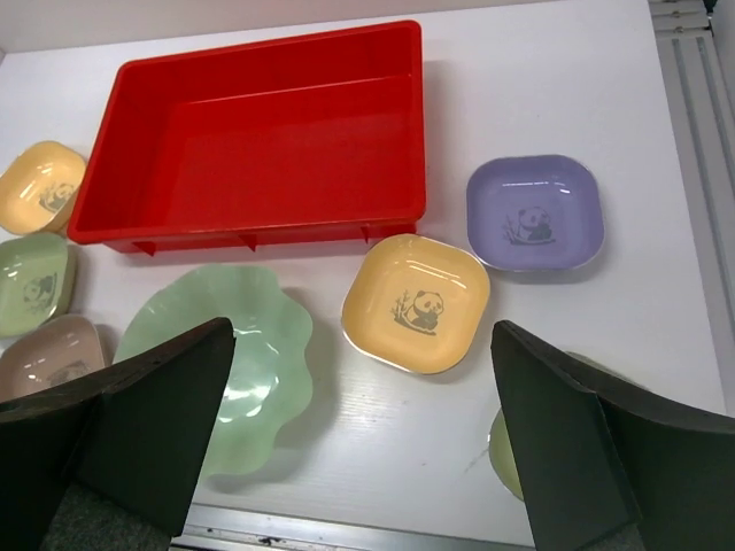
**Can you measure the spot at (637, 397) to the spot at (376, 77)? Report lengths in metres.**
It comes to 0.641 m.

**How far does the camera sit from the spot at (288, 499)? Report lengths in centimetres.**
The camera is 45.1 cm from the spot at (288, 499).

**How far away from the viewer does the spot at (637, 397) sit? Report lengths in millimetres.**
It's about 83 mm away.

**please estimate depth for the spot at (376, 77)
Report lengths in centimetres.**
Looks like 64.5 cm.

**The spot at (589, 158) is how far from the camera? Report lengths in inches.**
Somewhere near 21.2 in.

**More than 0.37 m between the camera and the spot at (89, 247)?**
Yes

